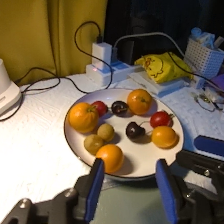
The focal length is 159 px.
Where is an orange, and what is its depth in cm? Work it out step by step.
Location: (109, 158)
Endpoints: (103, 145), (118, 170)
Size in pixels = √((118 - 103)² + (170 - 145)²) = 29 px
Actual size ≈ 3.5 cm
Depth = focal length × actual size / size in pixels = 159 × 3.5 / 29 = 19.2 cm
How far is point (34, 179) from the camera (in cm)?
16.8
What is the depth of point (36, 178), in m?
0.170
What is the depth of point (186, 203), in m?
0.071
